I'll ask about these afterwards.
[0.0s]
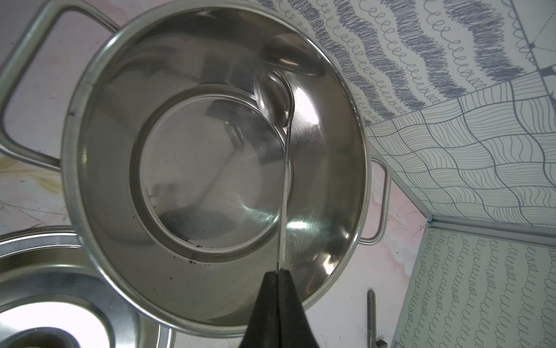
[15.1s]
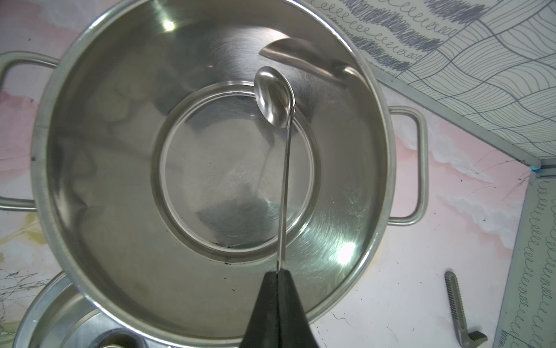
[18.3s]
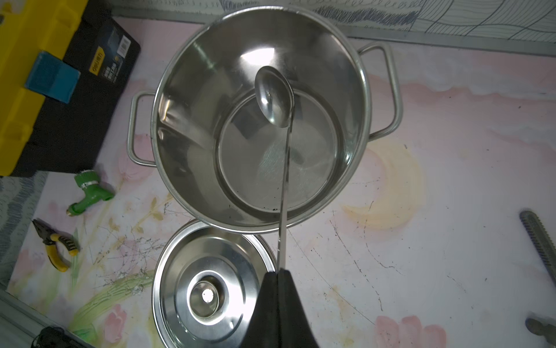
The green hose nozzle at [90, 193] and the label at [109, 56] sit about 28.7 cm from each other.
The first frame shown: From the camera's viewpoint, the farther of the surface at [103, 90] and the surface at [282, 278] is the surface at [103, 90].
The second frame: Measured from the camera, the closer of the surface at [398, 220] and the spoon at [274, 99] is the surface at [398, 220].
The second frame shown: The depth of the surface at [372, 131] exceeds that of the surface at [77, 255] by 5.6 cm.
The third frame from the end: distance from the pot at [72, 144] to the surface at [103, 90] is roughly 4.0 cm
